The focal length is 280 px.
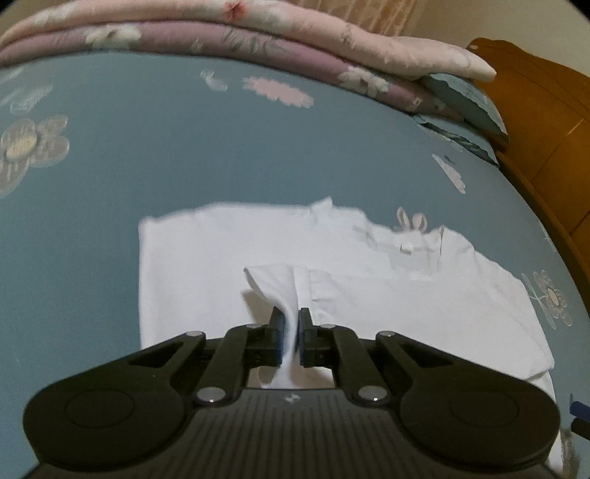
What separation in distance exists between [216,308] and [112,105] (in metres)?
0.361

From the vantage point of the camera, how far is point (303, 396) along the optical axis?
0.064 m

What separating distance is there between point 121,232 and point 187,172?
0.098 m

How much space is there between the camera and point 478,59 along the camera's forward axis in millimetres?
600

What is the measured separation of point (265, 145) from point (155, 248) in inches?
8.23

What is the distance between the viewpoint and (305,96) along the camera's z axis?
52.4 cm

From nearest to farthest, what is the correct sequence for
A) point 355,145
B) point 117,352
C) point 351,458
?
point 351,458 < point 117,352 < point 355,145

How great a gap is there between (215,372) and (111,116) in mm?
378

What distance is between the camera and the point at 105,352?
130 millimetres

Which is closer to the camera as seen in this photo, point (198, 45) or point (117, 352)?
point (117, 352)

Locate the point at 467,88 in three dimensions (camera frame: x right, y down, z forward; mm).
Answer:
(587, -531, 657)

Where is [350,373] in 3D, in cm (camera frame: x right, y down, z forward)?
(1.7, 3.6, 7.3)

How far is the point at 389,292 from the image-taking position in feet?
0.759

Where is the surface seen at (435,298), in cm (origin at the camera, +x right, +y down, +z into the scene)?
(14.5, 5.0, 24.6)

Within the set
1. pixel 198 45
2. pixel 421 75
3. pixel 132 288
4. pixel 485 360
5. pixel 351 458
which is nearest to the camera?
pixel 351 458

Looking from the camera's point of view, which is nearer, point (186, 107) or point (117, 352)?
point (117, 352)

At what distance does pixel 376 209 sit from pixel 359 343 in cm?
24.8

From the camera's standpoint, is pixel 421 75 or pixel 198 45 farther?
pixel 421 75

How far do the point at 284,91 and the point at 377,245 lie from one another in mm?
414

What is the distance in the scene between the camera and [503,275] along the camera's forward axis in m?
0.319

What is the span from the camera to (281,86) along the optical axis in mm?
525

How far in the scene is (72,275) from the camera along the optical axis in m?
0.150

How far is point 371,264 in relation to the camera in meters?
0.246
